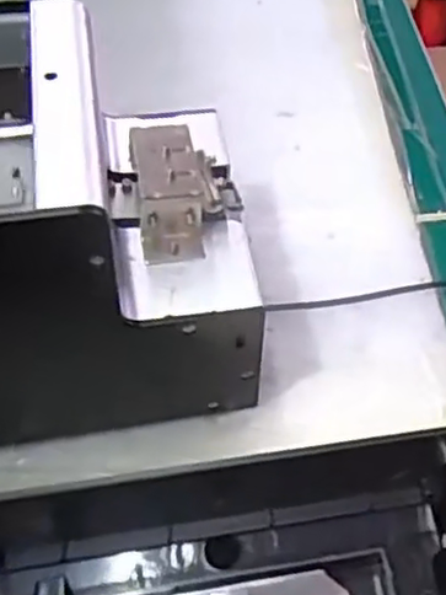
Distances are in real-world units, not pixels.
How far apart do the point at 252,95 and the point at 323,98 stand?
46 mm

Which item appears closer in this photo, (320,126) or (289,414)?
(289,414)

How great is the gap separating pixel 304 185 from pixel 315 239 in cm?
4.3

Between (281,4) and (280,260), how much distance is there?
23.9 centimetres

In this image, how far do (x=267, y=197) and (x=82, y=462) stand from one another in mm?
182

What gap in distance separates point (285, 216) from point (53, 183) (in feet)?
0.65

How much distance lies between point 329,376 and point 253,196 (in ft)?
0.41

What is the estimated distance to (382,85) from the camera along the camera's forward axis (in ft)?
1.73

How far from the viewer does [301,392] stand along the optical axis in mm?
387

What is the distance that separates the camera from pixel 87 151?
0.29 m

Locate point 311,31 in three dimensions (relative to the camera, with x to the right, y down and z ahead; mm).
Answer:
(62, -186, 562)

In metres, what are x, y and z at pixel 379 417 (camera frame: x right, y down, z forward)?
(0.072, 0.055, 0.377)

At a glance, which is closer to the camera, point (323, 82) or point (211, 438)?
point (211, 438)

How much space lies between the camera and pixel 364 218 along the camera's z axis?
18.04 inches

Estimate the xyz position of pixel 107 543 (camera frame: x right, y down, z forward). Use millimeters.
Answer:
(-33, 71, 246)

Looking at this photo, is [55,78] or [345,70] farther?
[345,70]

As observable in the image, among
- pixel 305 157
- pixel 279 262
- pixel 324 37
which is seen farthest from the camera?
pixel 324 37

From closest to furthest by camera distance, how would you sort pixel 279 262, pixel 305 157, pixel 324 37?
pixel 279 262 → pixel 305 157 → pixel 324 37

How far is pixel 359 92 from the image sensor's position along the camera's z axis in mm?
520

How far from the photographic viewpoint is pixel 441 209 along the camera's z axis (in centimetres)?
46.8

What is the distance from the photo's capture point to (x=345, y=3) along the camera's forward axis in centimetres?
57.4

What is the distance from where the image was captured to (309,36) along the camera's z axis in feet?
1.84

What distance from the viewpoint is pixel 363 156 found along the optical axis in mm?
487
